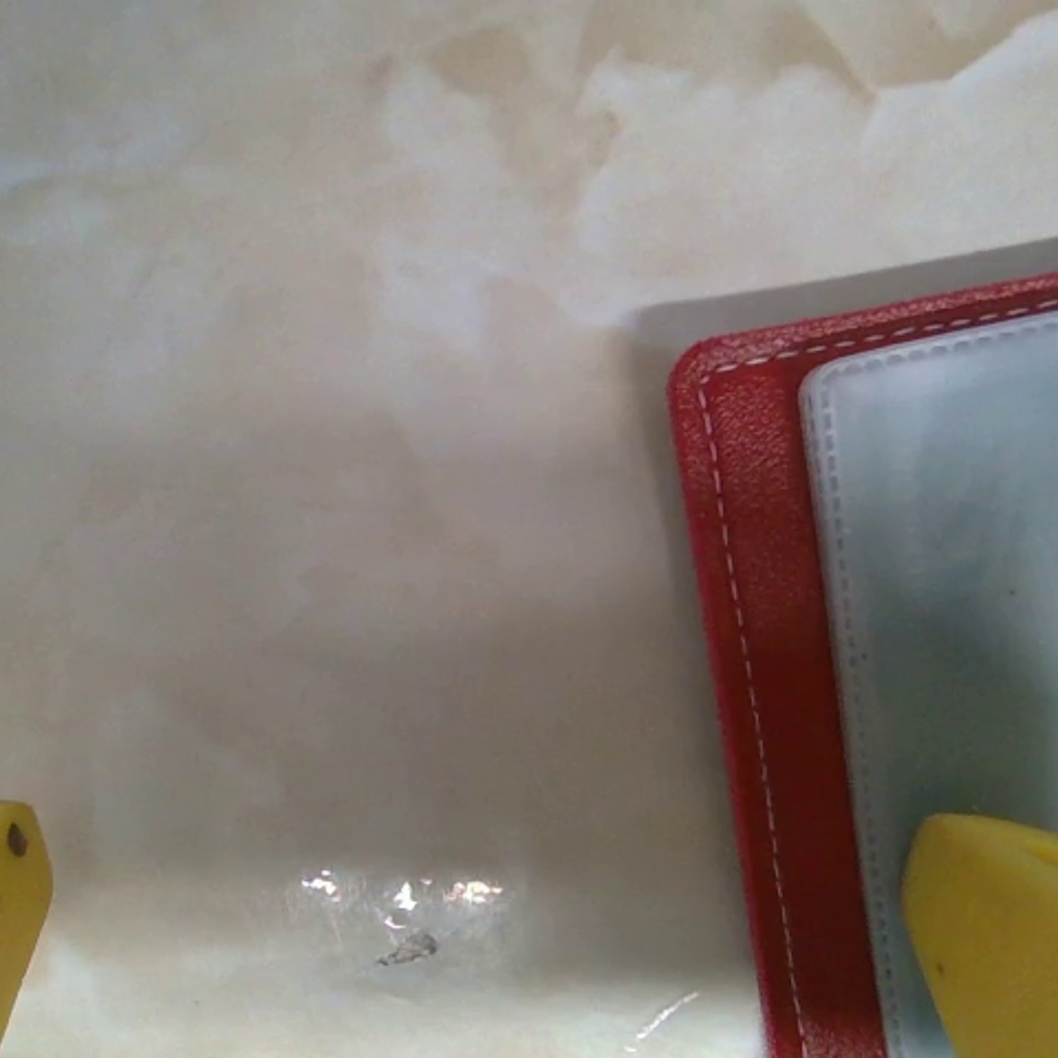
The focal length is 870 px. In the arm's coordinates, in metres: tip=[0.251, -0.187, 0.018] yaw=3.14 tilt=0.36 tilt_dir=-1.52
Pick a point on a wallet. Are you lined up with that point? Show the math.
Wallet: pixel (937, 501)
Where the gripper would land: (479, 818)
Offset right in the picture ≈ 0.047 m
Offset up in the picture ≈ 0.038 m
Picture right, in the arm's axes = (cos(yaw), sin(yaw)) = (cos(3.14), sin(3.14)) = (-1.000, 0.002)
Picture up, in the arm's axes = (-sin(yaw), cos(yaw)) = (-0.002, -1.000)
Move = offset right × picture right + offset up × picture up = 0.047 × (-1.000, 0.002) + 0.038 × (-0.002, -1.000) = (-0.047, -0.038) m
Target = tip + move = (0.251, -0.187) + (-0.047, -0.038) = (0.204, -0.225) m
Length of the move = √((-0.047)² + (-0.038)²) = 0.060 m
Lined up (within 0.02 m)? 0.060 ≥ 0.02, so no
